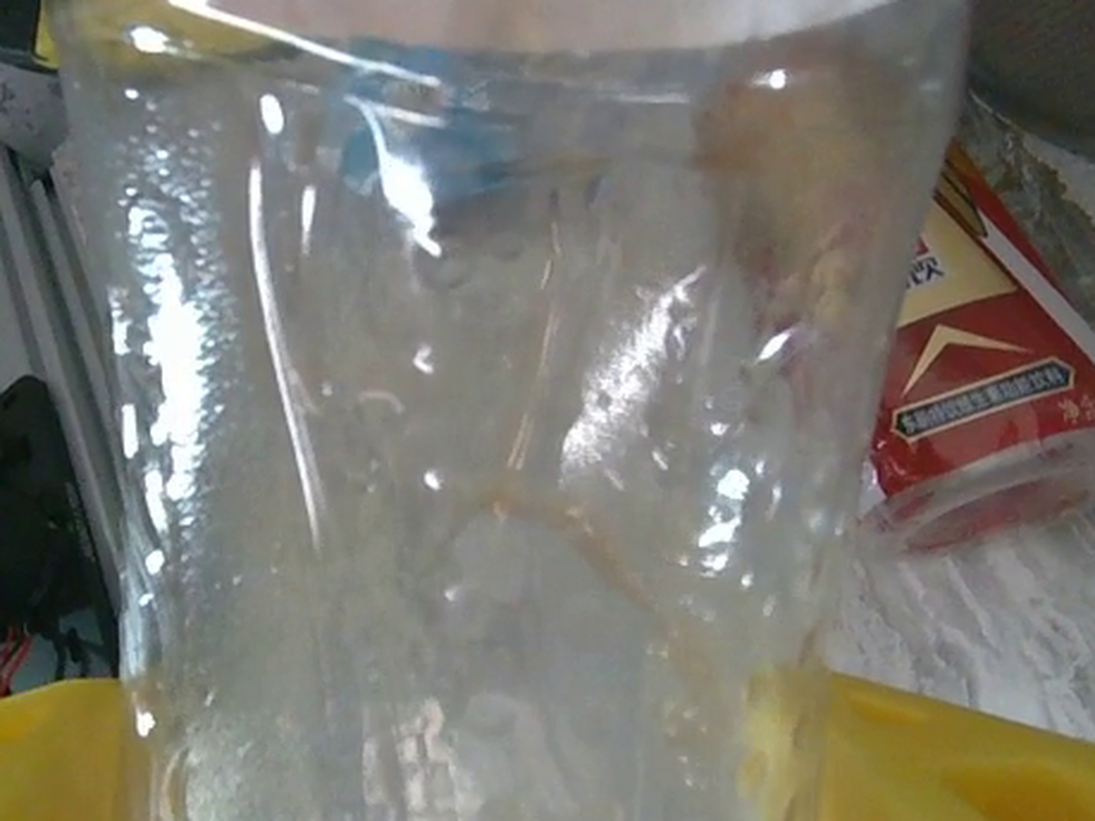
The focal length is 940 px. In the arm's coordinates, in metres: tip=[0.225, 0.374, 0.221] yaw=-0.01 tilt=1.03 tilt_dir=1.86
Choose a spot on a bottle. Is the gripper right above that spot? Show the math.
Bottle: at (511, 125)
Going straight down, the gripper lands at: (443, 719)
Gap right in the picture ≈ 0.023 m
Gap up in the picture ≈ 0.047 m
Picture right, in the arm's axes = (cos(yaw), sin(yaw)) = (cos(-0.01), sin(-0.01)) = (1.000, -0.010)
Picture up, in the arm's axes = (-sin(yaw), cos(yaw)) = (0.010, 1.000)
Move = gap right · picture right + gap up · picture up = 0.023 · (1.000, -0.010) + 0.047 · (0.010, 1.000) = (0.023, 0.047) m
New position = tip + move = (0.225, 0.374) + (0.023, 0.047) = (0.248, 0.421) m
Distance to move = √(0.023² + 0.047²) = 0.052 m
Lined up (within 0.02 m)? 0.052 ≥ 0.02, so no
